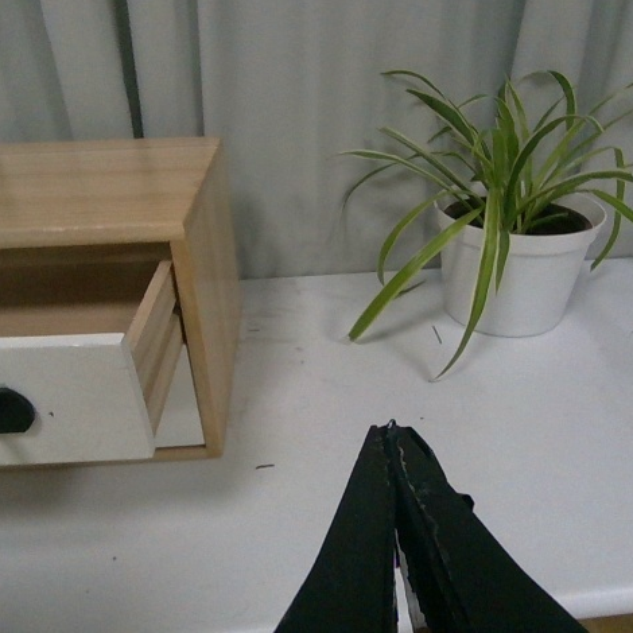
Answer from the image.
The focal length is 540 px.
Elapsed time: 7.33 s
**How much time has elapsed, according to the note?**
The elapsed time is 7.33 seconds.

**I'd like the distance from the camera to the drawer at (38, 399).**
around 10.4 inches

**Please report the left/right offset of the drawer at (38, 399) from the gripper.**
5.8 inches to the left

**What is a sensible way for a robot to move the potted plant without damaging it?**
Grip the pot, avoid the leaves

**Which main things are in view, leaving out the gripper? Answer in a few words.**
Cabinet with drawer, potted plant, curtain, white tabletop

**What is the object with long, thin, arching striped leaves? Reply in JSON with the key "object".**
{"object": "potted plant"}

